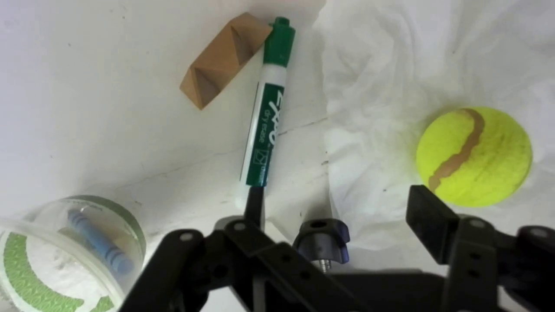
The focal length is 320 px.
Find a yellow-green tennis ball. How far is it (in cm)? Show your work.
Location: (475, 147)
Opposite edges: (474, 107), (474, 206)
Size in the image = 206 - 107 = 99 px
Physical size ≈ 5.9 cm
Depth = focal length × physical size / size in the image = 320 × 5.9 / 99 = 19.1 cm
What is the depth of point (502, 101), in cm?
22.6
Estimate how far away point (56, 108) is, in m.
0.190
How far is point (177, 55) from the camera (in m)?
0.194
